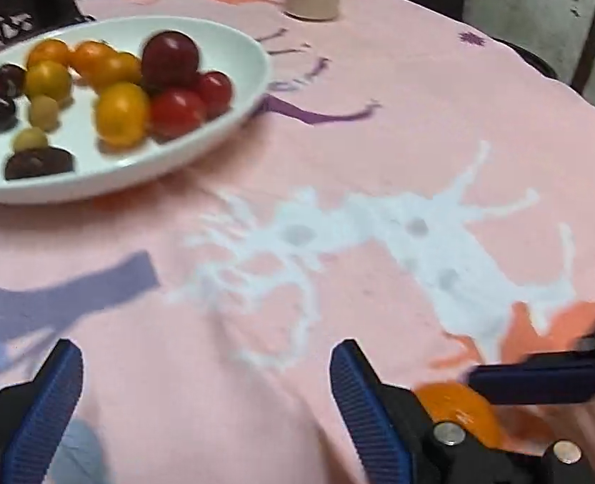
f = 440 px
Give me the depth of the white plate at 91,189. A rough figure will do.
approx. 19 cm
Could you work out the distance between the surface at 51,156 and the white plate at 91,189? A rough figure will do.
approx. 3 cm
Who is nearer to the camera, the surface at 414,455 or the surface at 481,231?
the surface at 414,455
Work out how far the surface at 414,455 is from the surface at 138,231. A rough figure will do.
approx. 17 cm
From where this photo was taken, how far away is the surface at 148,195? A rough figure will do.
approx. 23 cm
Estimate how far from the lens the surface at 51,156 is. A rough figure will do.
approx. 19 cm
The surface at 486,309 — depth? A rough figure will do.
approx. 20 cm
